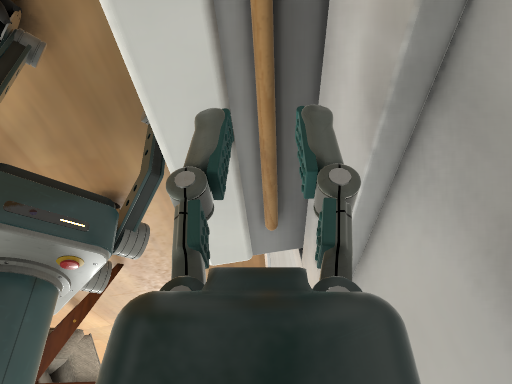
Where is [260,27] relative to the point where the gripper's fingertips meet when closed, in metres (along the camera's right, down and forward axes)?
(-0.001, -0.061, 0.036)

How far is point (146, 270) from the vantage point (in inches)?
63.99

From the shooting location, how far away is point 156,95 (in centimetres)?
18.4

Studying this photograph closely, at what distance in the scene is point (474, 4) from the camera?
0.086 metres

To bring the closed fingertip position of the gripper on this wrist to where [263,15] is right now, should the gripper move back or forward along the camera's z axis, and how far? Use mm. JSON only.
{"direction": "forward", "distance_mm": 31}

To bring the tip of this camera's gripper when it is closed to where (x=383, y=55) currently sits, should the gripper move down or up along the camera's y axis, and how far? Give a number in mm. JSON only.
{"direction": "up", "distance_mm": 27}

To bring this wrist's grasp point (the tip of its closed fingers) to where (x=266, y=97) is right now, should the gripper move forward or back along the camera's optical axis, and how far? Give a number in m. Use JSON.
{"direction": "forward", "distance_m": 0.067}

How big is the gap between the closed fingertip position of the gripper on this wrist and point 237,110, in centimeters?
9.4

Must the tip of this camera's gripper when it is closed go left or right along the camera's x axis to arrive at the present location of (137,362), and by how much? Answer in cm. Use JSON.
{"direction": "left", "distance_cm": 2.3}

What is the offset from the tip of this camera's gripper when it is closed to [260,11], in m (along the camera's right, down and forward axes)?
(-0.001, -0.066, 0.030)

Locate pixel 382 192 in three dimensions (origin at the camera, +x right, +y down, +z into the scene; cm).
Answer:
(6.1, 0.0, 15.2)

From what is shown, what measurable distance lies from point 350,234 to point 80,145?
3.459ft

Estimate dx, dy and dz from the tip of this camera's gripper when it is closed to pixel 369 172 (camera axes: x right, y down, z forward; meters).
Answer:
(0.047, 0.011, 0.020)

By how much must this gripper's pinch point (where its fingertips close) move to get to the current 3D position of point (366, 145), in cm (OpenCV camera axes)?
(4.4, 0.0, 1.4)

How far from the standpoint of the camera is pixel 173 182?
0.096 metres

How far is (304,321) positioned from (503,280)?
71 mm

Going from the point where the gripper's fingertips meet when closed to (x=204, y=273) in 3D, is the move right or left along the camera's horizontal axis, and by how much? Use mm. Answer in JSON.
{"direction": "left", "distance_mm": 17}

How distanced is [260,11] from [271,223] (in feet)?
0.605

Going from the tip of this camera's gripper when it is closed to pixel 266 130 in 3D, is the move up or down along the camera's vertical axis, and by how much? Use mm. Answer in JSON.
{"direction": "up", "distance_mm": 21}

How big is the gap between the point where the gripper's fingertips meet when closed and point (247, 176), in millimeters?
137
